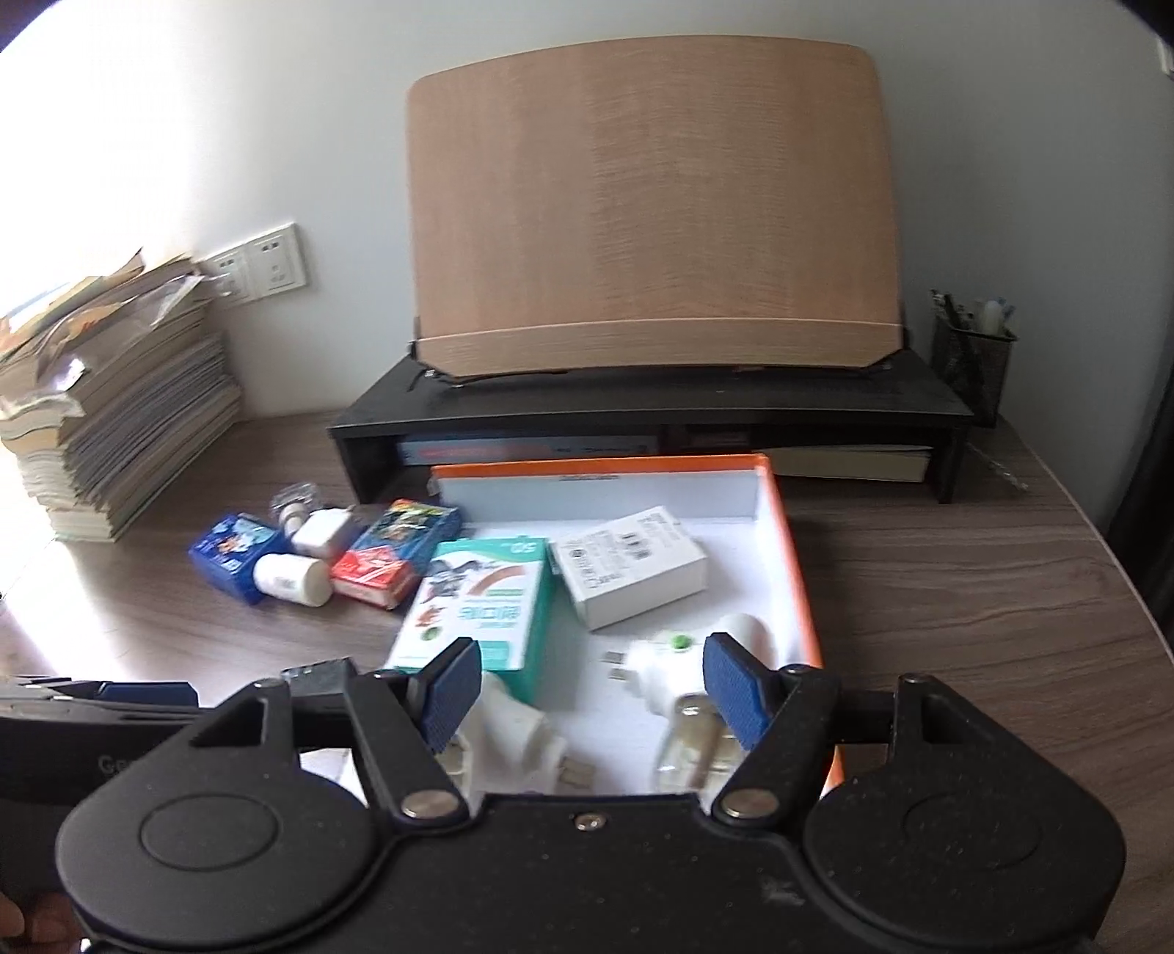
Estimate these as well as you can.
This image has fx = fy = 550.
In this photo, the way the white cylinder must go, left or right, to reach the teal carton at (485, 617) is right.
The horizontal direction the white cylinder must move in the image to reach the black riser is right.
The vertical direction in the picture that takes the wooden board at (654, 206) to the white cylinder is down.
To reach the white cylinder, the white carton at (632, 566) would have to move horizontally in the image, toward the left.
